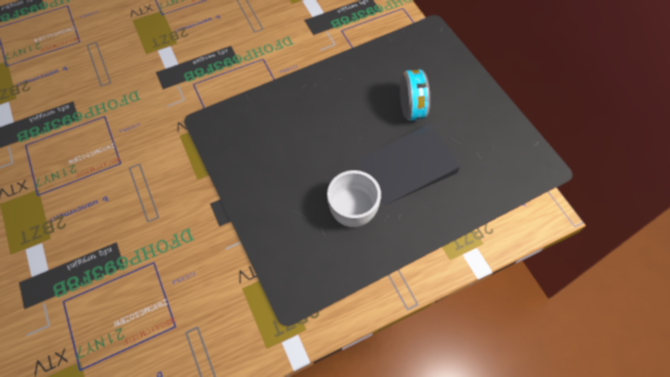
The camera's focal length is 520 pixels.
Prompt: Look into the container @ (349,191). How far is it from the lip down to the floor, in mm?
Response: approx. 45mm

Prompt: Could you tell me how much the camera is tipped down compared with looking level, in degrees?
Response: approx. 62 degrees

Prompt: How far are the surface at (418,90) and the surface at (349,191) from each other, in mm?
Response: approx. 203mm

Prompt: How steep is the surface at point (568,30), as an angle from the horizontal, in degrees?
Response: approx. 90 degrees

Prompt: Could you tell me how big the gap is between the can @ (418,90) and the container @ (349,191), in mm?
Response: approx. 140mm

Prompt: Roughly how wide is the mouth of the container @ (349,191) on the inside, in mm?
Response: approx. 74mm

